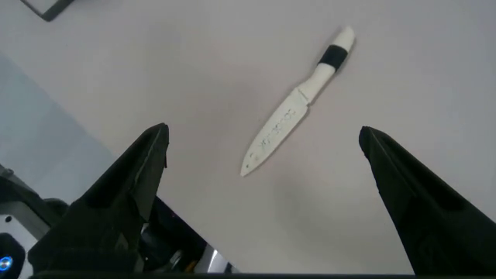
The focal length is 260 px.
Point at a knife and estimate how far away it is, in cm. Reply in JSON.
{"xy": [290, 112], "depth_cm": 30.8}
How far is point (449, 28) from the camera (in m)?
0.334
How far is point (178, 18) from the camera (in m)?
0.348
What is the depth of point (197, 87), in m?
0.323
